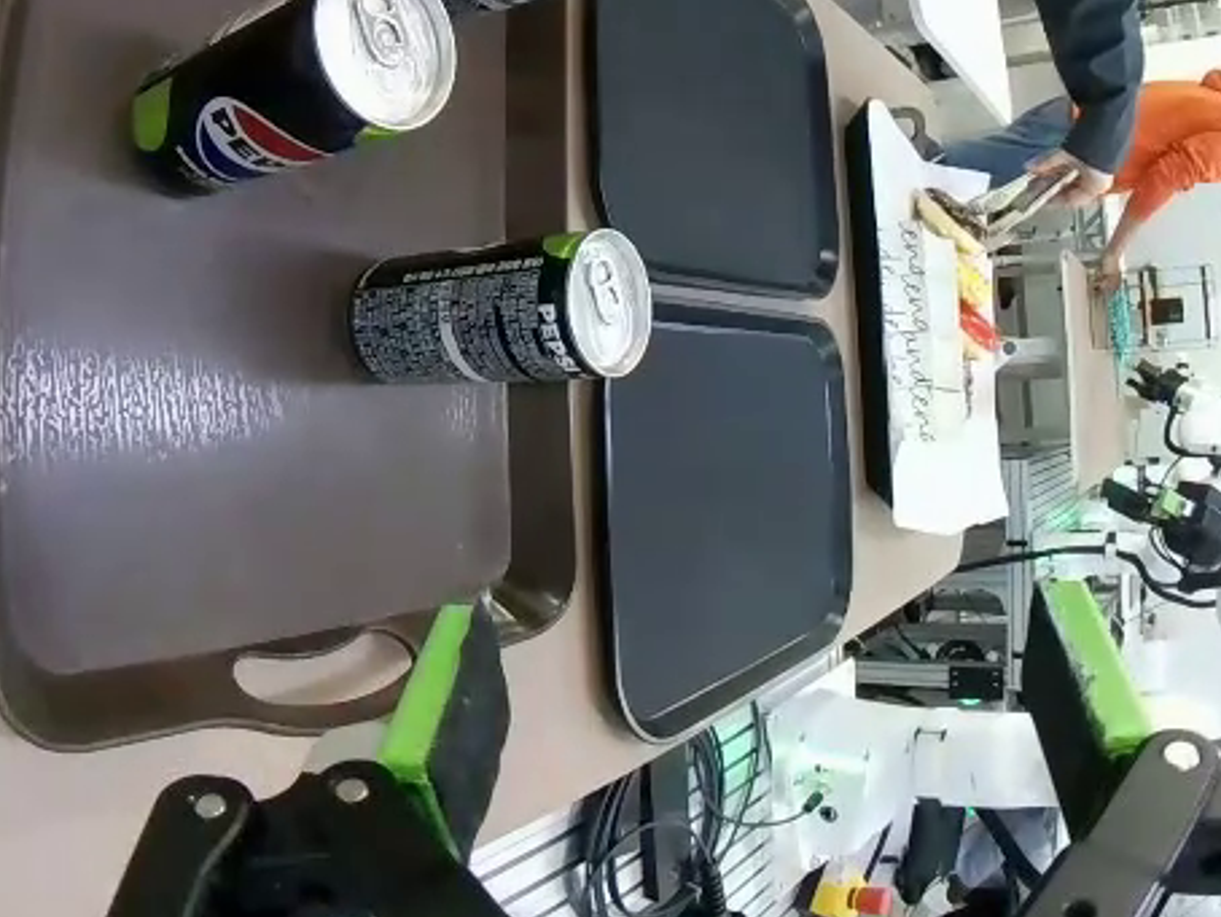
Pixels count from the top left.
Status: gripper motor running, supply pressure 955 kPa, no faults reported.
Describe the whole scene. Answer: The view is turned sideways and shows a table with a brown handled tray holding Pepsi cans, two empty dark trays, and another dark tray with white paper and assorted items on it. Gripper fingers with green edges reach in from the bottom of the picture. Behind the table are people, one in orange, along with robotic equipment, cables and a bright work area.
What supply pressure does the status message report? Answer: 955 kPa
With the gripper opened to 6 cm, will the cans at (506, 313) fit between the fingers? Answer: Yes
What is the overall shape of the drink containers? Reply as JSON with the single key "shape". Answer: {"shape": "cylindrical"}
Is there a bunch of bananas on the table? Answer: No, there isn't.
